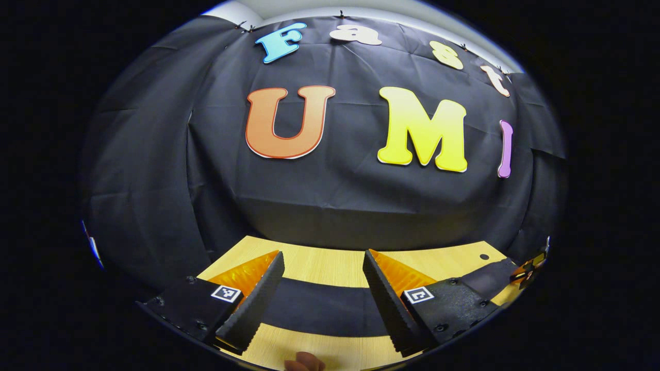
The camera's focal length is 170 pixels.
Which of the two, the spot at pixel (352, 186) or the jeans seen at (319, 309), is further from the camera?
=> It would be the spot at pixel (352, 186).
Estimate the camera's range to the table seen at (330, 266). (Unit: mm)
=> 446 millimetres, roughly.
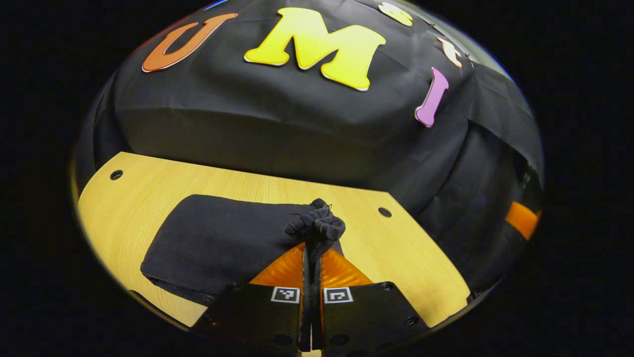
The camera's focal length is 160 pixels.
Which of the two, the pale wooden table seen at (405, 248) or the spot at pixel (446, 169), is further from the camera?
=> It would be the spot at pixel (446, 169).
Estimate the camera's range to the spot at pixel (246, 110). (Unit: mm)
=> 328 millimetres, roughly.
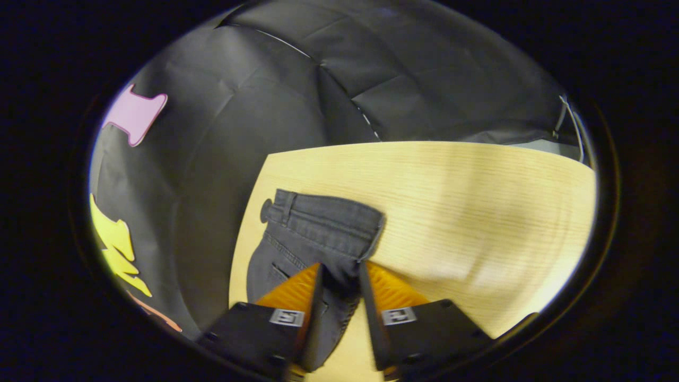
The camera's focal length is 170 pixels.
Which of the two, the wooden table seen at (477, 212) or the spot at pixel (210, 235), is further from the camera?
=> It would be the spot at pixel (210, 235).
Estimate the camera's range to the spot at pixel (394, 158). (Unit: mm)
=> 153 millimetres, roughly.
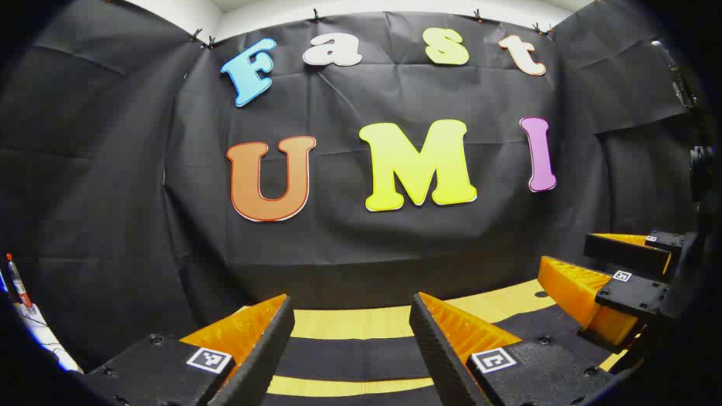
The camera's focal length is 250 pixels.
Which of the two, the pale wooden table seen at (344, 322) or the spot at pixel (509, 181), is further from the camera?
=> It would be the spot at pixel (509, 181).
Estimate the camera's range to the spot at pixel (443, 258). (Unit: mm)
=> 624 millimetres, roughly.
